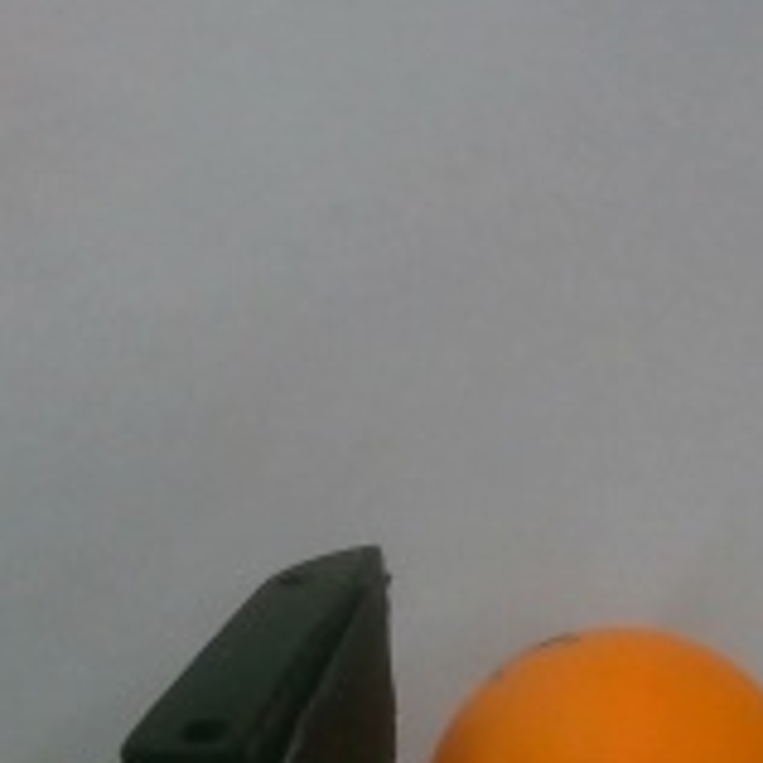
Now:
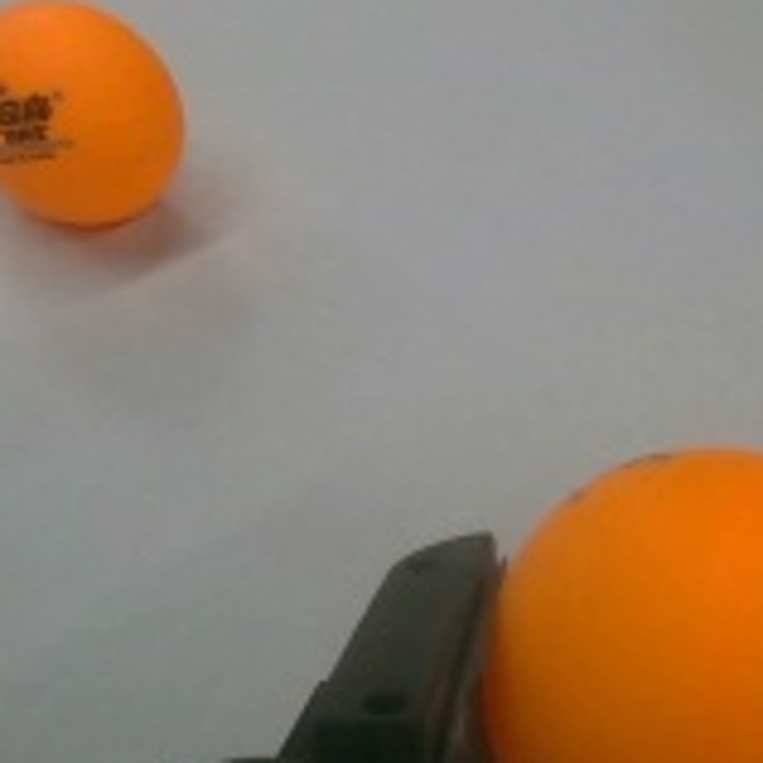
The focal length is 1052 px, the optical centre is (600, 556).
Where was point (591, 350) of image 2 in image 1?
[386, 158]
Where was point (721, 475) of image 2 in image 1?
moved
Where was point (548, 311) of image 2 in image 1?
[328, 126]
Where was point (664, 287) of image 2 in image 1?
[467, 88]
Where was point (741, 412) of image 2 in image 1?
[575, 199]
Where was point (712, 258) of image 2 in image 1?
[522, 54]
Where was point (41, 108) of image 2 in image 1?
out of view
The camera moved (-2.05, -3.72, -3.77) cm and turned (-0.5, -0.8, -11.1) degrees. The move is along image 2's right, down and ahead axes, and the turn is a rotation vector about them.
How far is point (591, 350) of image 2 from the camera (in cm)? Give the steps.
Match in image 1: (386, 158)
Lens distortion: small
Corrected for the turn = (386, 158) rotated by (0.5, 0.8, 11.1) degrees = (482, 116)
Shift in y = 116 - 350 = -234 px
Pixels from centre = 116 - 556 = -440 px
Depth = (focal length × move down - pixels from centre × move ahead) / shift = (1052 × (-3.72) - (-440) × (-3.77)) / (-234) = (-3913.44 - 1658.8) / (-234) = -5572.24 / (-234) = 23.8 cm
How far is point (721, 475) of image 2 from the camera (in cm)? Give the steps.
Match in image 1: it moved, so can't triangulate
Estimated depth ≈ 7.8 cm
